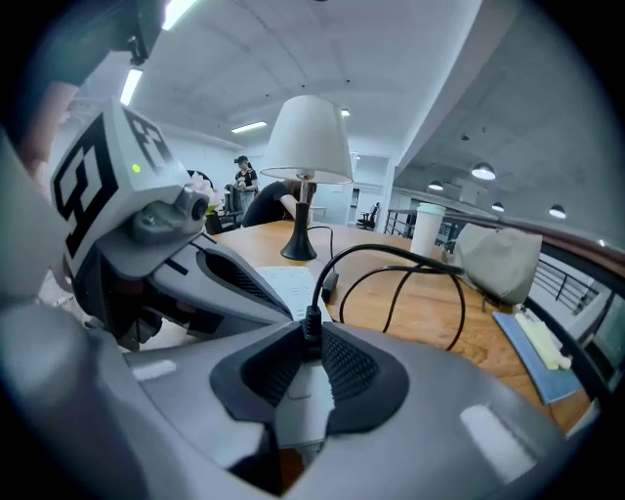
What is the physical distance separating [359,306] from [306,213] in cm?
23.8

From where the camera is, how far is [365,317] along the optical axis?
7.33 inches

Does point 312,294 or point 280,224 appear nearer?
point 312,294

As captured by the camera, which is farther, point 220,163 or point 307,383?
point 220,163

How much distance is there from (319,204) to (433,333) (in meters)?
3.799

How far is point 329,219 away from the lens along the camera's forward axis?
379.5 centimetres

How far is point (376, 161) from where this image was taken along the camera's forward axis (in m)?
3.497

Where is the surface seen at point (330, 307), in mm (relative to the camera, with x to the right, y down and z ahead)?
(25, 81, 200)

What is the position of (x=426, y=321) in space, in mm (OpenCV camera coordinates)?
(172, 109, 178)

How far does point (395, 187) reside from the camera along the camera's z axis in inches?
191.55

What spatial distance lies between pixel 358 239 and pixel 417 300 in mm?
409

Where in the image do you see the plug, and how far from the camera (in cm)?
(311,320), 10.6 cm

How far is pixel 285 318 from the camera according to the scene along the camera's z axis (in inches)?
4.07

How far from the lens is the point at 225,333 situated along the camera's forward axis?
0.247 ft

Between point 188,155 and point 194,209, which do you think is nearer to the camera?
point 194,209

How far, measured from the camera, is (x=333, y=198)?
143.63 inches

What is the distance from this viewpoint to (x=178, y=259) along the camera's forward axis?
68 mm

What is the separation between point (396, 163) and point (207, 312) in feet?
14.269
